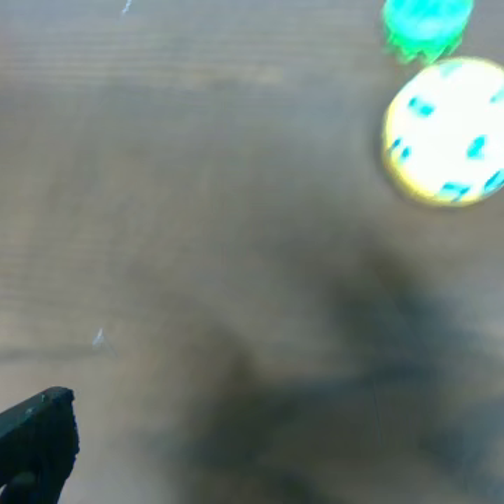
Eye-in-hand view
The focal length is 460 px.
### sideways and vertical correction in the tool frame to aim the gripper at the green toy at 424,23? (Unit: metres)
The alignment correction needed for the green toy at 424,23 in the gripper's own frame is 0.084 m right and 0.077 m up.

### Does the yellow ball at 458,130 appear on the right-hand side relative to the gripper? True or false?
true

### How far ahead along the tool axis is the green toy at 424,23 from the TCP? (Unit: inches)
About 9.3 in, forward only.

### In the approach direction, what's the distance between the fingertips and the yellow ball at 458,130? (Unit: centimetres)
Approximately 11.8 cm.

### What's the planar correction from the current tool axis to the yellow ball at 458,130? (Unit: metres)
Move the gripper 0.071 m right and 0.036 m up.

